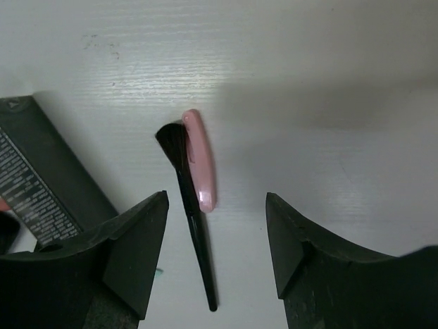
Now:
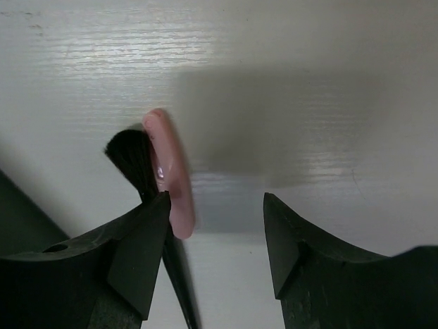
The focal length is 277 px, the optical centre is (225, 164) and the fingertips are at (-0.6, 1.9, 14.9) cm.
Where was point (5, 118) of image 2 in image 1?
[85, 115]
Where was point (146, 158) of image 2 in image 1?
[183, 145]
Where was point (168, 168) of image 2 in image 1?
[198, 154]
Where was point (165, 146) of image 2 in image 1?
[197, 136]
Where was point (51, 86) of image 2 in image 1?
[120, 93]
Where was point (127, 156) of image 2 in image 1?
[170, 142]
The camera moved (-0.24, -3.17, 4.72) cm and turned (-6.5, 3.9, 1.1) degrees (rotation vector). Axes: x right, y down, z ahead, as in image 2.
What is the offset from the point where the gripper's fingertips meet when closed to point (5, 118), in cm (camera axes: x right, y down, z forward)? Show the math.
Match in image 1: (85, 115)
Lens distortion: small
With the camera's turn undone = (85, 115) rotated by (6.5, -3.9, -1.1) degrees = (55, 82)
Shift in x = 55 − 5 = 50 px
Pixels from centre = 55 − 225 = -170 px
Depth = (focal length × move right − pixels from centre × move ahead) / shift = (277 × (-0.24) − (-170) × 4.72) / 50 = (-66.48 − (-802.4)) / 50 = 735.92 / 50 = 14.7 cm
Right of the camera = (x − centre x) × depth / focal length = (5 − 225) × 14.7 / 277 = -11.7 cm
Down from the camera = (y − centre y) × depth / focal length = (118 − 164) × 14.7 / 277 = -2.4 cm
Offset = (right, down, depth) − fingertips = (-11.7, -2.4, 14.7) − (-0.6, 1.9, 14.9) = (-11.1, -4.3, -0.2) cm
Between the fingers? no
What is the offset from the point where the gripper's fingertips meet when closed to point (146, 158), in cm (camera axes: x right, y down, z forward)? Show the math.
Match in image 1: (183, 145)
Lens distortion: small
With the camera's turn undone = (183, 145) rotated by (6.5, -3.9, -1.1) degrees = (162, 114)
Shift in y = 114 − 158 = -44 px
Pixels from centre = 114 − 164 = -50 px
Depth = (focal length × move down − pixels from centre × move ahead) / shift = (277 × (-3.17) − (-50) × 4.72) / (-44) = (-878.09 − (-236)) / (-44) = -642.09 / (-44) = 14.6 cm
Right of the camera = (x − centre x) × depth / focal length = (146 − 225) × 14.6 / 277 = -4.2 cm
Down from the camera = (y − centre y) × depth / focal length = (158 − 164) × 14.6 / 277 = -0.3 cm
Offset = (right, down, depth) − fingertips = (-4.2, -0.3, 14.6) − (-0.6, 1.9, 14.9) = (-3.6, -2.2, -0.3) cm
Between the fingers? maybe
